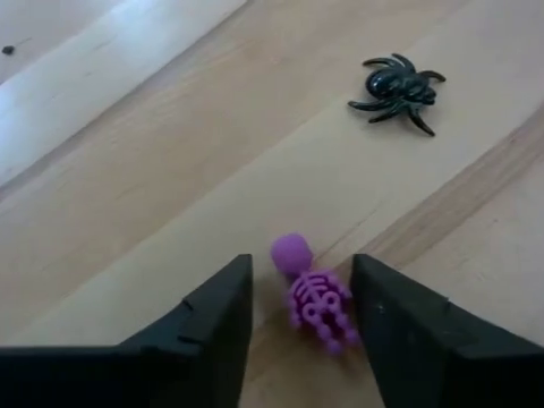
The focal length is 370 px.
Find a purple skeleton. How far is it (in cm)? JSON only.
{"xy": [319, 295], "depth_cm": 9.9}
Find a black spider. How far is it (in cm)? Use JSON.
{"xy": [397, 85], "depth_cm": 11.6}
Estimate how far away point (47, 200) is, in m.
0.124
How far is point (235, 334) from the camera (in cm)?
7.7
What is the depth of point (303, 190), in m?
0.115
